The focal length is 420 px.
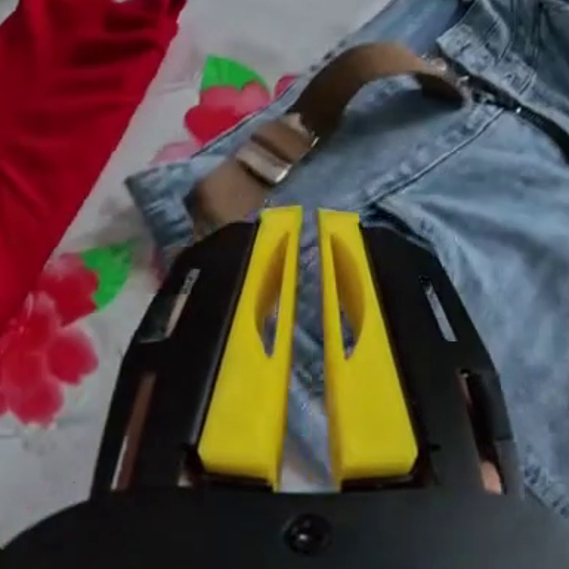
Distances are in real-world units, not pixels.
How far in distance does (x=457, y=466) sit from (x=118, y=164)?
25.9 cm

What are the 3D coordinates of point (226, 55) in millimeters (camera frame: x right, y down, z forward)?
(-44, -163, 267)

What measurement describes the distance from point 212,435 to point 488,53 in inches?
12.57

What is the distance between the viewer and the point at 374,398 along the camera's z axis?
0.074 meters

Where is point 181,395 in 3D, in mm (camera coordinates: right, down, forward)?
(-19, 21, 76)

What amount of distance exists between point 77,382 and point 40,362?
0.093 feet

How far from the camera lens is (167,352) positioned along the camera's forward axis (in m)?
0.083

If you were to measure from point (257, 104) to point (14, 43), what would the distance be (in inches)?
8.59

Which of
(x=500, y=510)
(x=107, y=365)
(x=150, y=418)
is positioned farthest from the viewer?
(x=107, y=365)

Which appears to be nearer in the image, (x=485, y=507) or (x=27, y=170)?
(x=485, y=507)

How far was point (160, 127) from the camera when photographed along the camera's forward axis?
257 mm

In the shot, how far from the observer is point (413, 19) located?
26.4 centimetres

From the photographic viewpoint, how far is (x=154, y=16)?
23.6 cm

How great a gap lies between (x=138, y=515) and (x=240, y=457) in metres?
0.019

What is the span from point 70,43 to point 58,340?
211 millimetres

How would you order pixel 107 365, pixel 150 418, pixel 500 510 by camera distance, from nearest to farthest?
1. pixel 500 510
2. pixel 150 418
3. pixel 107 365

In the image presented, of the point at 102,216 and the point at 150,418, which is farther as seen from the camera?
the point at 102,216

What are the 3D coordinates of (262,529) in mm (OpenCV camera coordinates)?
(-3, 34, 53)

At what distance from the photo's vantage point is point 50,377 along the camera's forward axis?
0.739ft

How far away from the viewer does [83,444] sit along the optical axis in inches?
8.47

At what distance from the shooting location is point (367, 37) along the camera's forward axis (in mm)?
259

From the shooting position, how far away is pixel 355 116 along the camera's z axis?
24.7 centimetres

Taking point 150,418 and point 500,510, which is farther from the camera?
point 150,418
